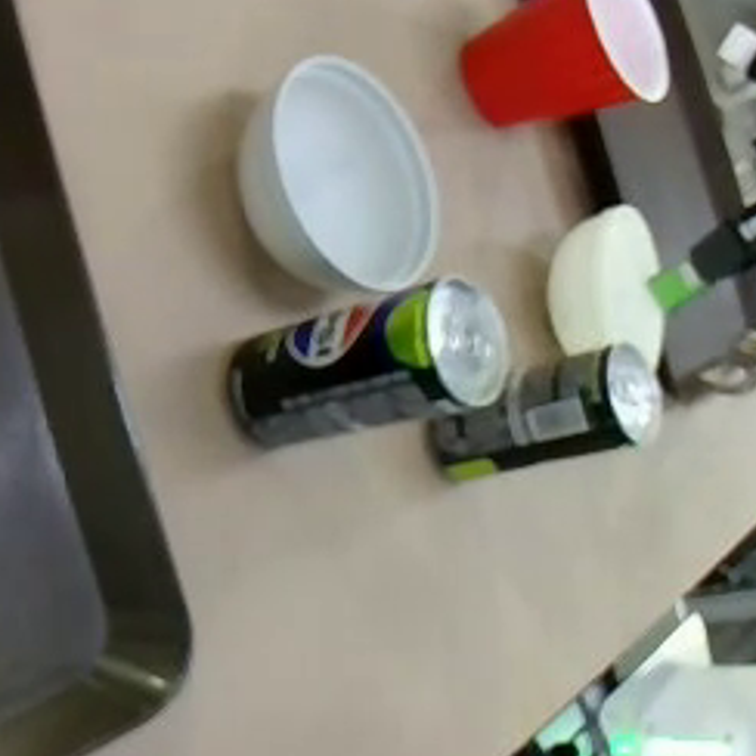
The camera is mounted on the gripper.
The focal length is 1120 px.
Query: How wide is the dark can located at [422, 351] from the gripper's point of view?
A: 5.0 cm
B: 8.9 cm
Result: A
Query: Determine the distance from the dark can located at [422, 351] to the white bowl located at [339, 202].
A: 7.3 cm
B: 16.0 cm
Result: B
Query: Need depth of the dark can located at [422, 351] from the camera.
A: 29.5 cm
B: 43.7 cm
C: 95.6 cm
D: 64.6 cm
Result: B
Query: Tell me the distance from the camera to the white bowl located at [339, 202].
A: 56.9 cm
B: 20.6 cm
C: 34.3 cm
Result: A
